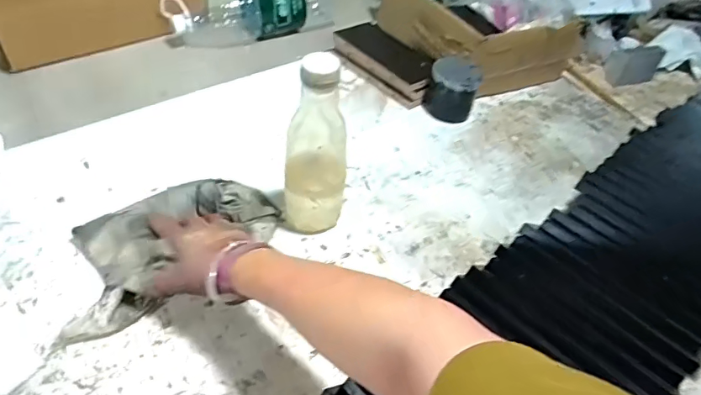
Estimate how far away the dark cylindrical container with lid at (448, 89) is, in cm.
83.9
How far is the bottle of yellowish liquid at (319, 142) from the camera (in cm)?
56.8
